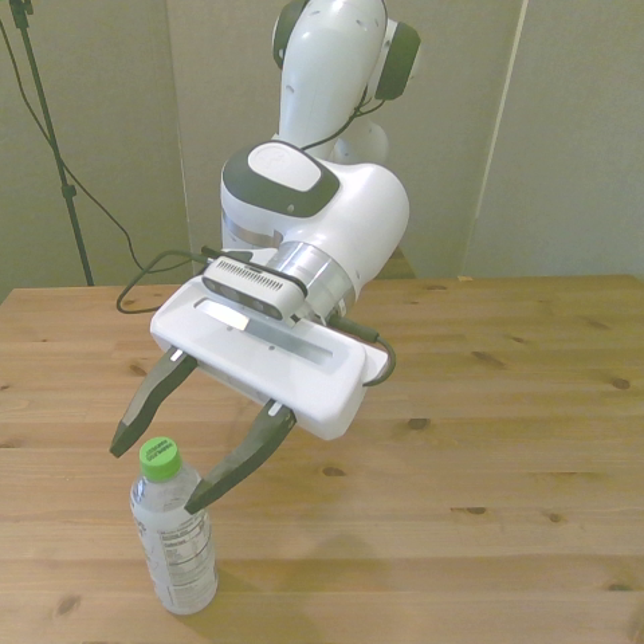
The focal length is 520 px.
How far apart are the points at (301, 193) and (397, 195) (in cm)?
9.5
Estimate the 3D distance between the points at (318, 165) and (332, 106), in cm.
18.0
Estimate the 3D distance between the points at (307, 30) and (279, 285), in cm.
33.0
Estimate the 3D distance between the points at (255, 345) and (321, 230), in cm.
11.9
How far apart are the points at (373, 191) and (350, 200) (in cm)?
2.5
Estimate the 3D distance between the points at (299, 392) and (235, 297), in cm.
11.4
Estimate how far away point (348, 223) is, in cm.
45.2
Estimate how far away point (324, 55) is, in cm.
57.5
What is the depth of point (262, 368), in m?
0.403
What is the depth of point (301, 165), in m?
0.466
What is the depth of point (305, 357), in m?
0.400
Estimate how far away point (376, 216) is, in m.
0.460
